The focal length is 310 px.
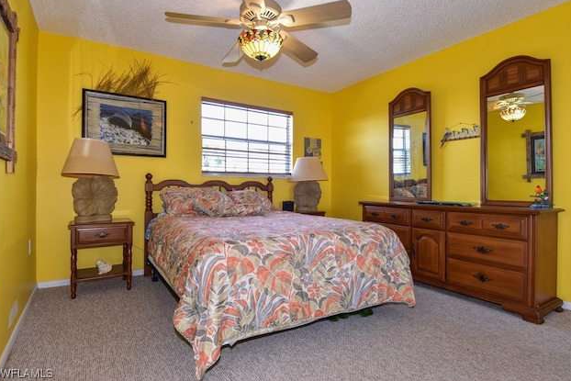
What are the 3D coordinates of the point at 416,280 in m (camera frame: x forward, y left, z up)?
(3.31, -1.37, -0.94)

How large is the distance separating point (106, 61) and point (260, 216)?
2420mm

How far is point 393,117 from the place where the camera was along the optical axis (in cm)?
407

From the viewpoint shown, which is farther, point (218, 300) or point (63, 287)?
point (63, 287)

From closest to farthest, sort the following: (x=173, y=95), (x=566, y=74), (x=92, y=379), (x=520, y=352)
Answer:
(x=92, y=379) → (x=520, y=352) → (x=566, y=74) → (x=173, y=95)

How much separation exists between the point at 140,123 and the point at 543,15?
412 cm

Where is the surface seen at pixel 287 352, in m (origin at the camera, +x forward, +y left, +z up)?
(1.95, -0.01, -1.00)

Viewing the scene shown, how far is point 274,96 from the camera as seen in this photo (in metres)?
4.60

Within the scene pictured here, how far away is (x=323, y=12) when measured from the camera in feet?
7.12

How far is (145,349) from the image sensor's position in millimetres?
1961

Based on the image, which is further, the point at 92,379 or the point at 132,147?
the point at 132,147

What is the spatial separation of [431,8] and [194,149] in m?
2.94

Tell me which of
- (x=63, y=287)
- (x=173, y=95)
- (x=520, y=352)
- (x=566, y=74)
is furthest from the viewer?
(x=173, y=95)

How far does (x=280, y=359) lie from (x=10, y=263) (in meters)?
1.80

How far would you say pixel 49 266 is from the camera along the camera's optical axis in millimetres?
3205

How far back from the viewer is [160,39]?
132 inches

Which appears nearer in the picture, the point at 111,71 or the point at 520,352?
the point at 520,352

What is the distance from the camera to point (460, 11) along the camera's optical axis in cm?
279

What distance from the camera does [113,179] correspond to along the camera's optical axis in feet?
11.4

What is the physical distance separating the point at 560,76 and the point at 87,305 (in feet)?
14.7

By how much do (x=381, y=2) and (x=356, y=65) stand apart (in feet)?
4.49

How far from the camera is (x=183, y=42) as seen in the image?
341 centimetres

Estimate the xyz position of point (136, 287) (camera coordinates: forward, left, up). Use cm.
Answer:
(316, 150, -98)
